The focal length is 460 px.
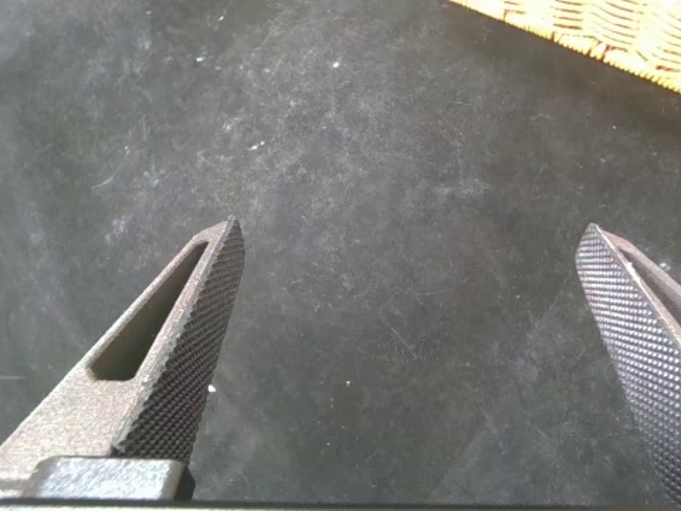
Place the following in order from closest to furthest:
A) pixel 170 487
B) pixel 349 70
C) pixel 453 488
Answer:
1. pixel 170 487
2. pixel 453 488
3. pixel 349 70

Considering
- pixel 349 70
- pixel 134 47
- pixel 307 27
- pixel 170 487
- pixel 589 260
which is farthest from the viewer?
pixel 134 47

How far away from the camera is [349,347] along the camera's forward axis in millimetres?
240

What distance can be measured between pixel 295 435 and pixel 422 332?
0.08m

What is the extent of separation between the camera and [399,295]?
0.781ft

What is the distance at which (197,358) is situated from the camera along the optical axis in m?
0.10

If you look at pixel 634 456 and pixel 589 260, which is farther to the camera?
pixel 634 456

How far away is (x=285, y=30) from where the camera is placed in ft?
1.07

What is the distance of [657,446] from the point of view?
0.09 meters

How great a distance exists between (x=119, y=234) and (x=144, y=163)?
0.05 meters

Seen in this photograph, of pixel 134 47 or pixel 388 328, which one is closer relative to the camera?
pixel 388 328

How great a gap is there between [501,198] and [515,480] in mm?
134

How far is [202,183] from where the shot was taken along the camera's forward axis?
1.022 feet

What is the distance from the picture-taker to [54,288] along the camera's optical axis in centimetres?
33.1

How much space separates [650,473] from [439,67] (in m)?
0.23

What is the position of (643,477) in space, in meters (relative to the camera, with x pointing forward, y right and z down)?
(0.176, 0.124, 0.091)

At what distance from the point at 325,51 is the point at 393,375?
21.3 centimetres

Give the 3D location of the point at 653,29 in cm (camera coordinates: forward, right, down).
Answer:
(20.0, 14.4, -10.4)

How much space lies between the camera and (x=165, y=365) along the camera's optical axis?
0.296 feet

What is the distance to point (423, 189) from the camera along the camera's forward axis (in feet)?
0.82

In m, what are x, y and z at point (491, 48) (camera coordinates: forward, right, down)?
(0.262, 0.088, -0.120)

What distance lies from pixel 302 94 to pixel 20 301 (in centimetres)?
24.6

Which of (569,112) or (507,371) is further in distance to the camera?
(569,112)
